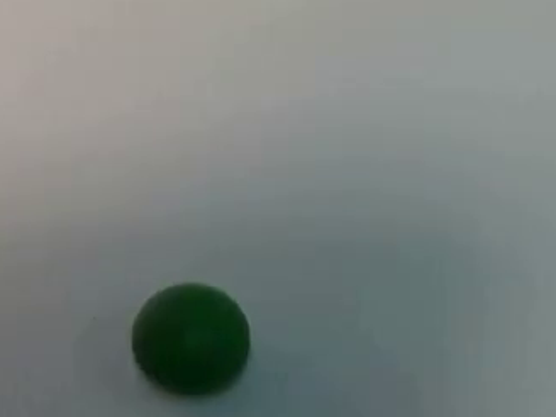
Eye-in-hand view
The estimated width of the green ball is 4.4 centimeters.
